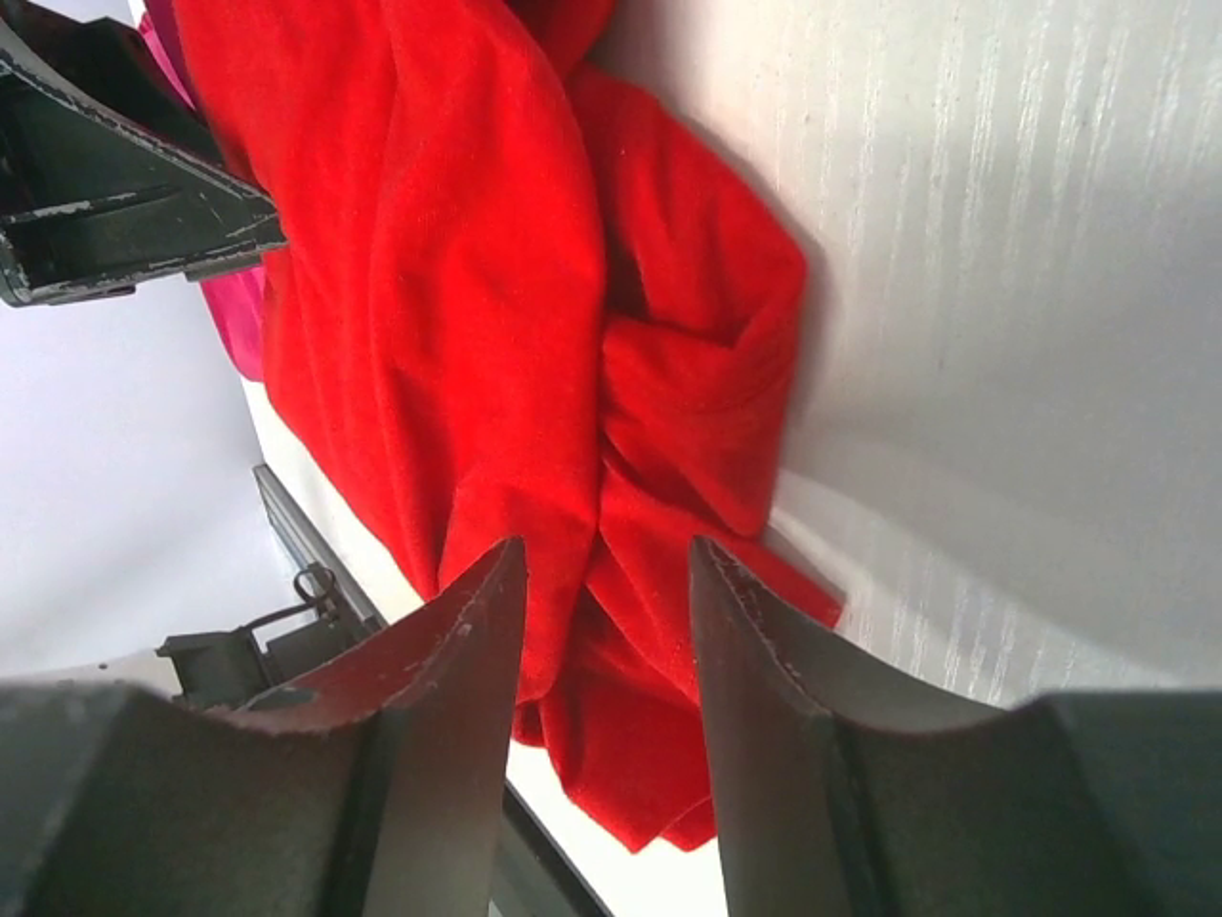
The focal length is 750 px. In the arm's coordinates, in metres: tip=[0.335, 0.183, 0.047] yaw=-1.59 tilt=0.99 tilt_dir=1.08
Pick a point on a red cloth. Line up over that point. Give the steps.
Red cloth: at (531, 304)
Going straight down, the gripper lands at: (710, 502)
Offset right in the image ≈ -0.037 m
Offset up in the image ≈ 0.039 m
Image right, in the arm's axes = (cos(yaw), sin(yaw)) = (cos(-1.59), sin(-1.59)) = (-0.019, -1.000)
Image up, in the arm's axes = (-sin(yaw), cos(yaw)) = (1.000, -0.019)
Move = offset right × image right + offset up × image up = -0.037 × (-0.019, -1.000) + 0.039 × (1.000, -0.019) = (0.040, 0.036) m
Target = tip + move = (0.335, 0.183) + (0.040, 0.036) = (0.375, 0.219) m
Distance to move = √(0.040² + 0.036²) = 0.054 m
Lined up to begin with (within 0.02 m)? 0.054 ≥ 0.02, so no
